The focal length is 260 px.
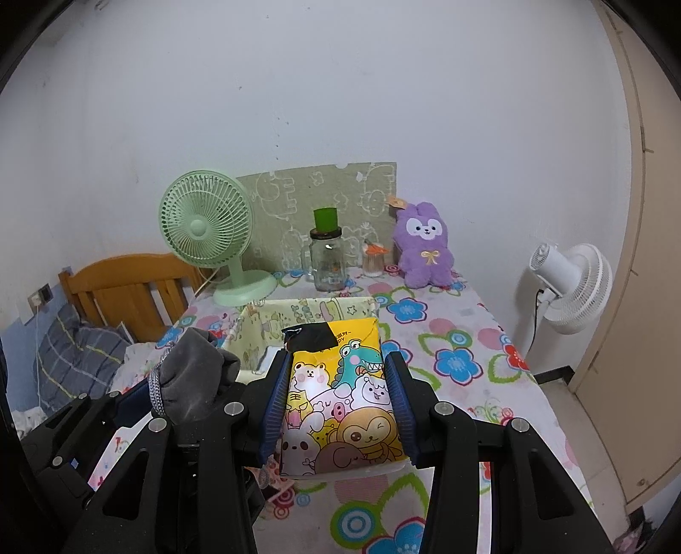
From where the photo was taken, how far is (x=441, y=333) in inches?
17.29

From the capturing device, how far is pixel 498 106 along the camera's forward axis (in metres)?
0.485

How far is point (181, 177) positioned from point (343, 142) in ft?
1.277

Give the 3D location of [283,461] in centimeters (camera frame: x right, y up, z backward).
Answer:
(-2.1, -6.4, -8.3)

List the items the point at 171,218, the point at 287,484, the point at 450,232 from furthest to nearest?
the point at 450,232, the point at 171,218, the point at 287,484

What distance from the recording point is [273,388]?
0.290 feet

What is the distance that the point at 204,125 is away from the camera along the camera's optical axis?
53.8 cm

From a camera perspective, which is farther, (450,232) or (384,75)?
(450,232)

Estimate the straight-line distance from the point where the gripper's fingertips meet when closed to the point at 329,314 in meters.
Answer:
0.262

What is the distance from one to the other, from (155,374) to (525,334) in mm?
1127

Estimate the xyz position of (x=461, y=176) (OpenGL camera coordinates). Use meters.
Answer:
(0.330, 0.309, -0.599)

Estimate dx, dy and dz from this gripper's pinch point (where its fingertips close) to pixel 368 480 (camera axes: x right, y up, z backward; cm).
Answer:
(3.2, -16.8, -10.1)

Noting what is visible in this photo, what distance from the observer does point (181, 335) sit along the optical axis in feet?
1.628

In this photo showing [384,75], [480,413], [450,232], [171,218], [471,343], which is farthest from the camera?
[450,232]

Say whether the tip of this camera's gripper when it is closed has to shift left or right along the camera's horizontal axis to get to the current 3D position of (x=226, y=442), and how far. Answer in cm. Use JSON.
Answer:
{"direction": "left", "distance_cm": 3.2}

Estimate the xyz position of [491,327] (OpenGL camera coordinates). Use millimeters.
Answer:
(291, -67, -434)

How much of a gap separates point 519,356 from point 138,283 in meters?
1.097

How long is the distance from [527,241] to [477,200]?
9.41 inches

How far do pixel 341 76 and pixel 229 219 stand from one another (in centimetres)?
44.7

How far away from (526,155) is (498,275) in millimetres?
394

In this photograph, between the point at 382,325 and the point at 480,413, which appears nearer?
the point at 480,413

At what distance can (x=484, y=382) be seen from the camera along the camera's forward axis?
1.073 feet

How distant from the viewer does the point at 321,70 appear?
1.562ft

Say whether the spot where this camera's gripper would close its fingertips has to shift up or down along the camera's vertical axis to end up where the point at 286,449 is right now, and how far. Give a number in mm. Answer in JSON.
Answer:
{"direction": "down", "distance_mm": 23}

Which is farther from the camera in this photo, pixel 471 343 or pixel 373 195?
pixel 373 195

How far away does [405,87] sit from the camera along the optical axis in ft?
1.618

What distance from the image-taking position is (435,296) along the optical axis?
0.550 m
